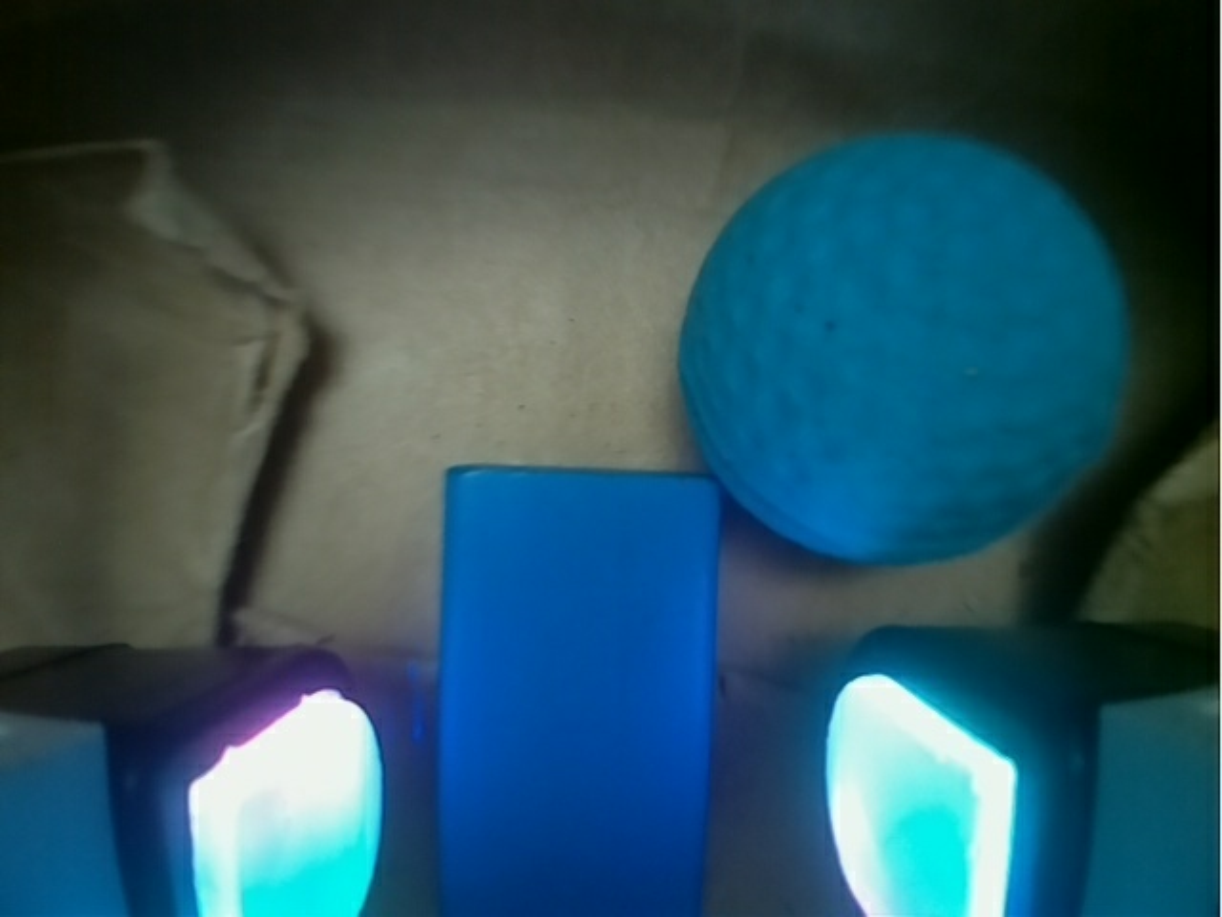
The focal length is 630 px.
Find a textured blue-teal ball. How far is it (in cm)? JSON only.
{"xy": [902, 344], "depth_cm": 5.0}
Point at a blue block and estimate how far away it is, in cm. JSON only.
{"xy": [577, 669], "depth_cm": 6.5}
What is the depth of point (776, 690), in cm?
8.1
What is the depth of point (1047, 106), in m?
0.08
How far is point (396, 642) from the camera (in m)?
0.08
